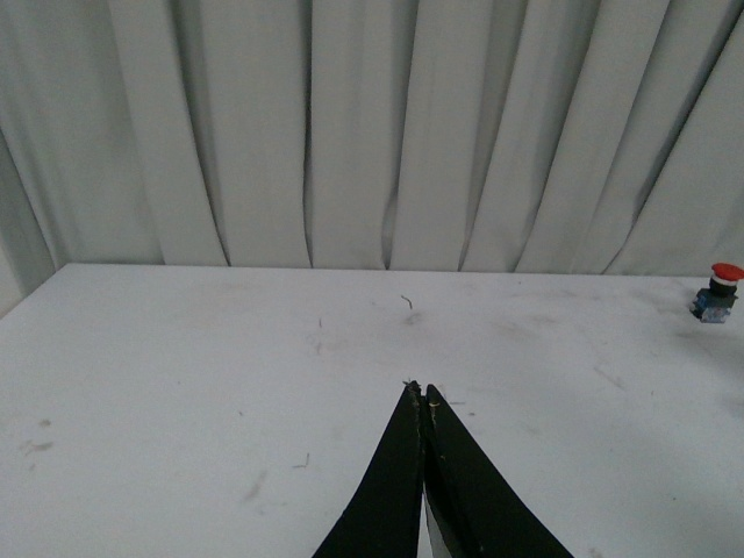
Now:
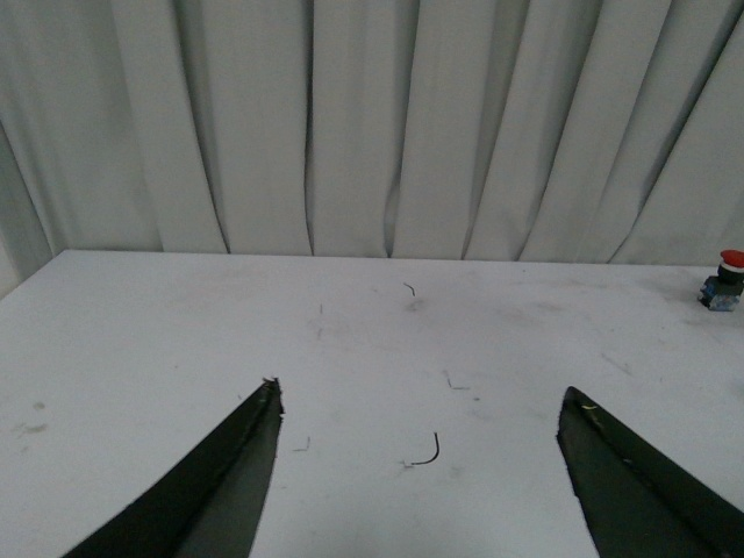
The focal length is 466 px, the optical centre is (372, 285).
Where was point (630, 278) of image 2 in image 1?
[624, 289]
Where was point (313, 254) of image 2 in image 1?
[312, 266]
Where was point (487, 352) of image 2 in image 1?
[483, 366]
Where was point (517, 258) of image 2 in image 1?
[513, 270]
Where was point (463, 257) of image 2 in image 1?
[460, 269]
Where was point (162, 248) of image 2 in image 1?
[163, 261]
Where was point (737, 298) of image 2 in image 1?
[728, 310]
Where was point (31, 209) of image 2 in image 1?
[35, 225]
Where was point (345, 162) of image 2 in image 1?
[343, 178]
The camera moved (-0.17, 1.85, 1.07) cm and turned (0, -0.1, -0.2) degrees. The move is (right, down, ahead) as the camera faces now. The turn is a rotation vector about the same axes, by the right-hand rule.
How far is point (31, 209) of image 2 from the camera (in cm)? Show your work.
Same point in image 1: (35, 225)
Lens distortion: small
With the camera's turn undone = (35, 225) rotated by (0, 0.1, 0.2) degrees = (36, 224)
Shift in y = 224 - 209 = 15 px
Pixels from centre = 224 - 285 = -61 px
Depth = (focal length * move down - pixels from centre * move ahead) / shift = (466 * 1.85 - (-61) * 1.07) / 15 = (862.1 - (-65.27)) / 15 = 927.37 / 15 = 61.8 cm
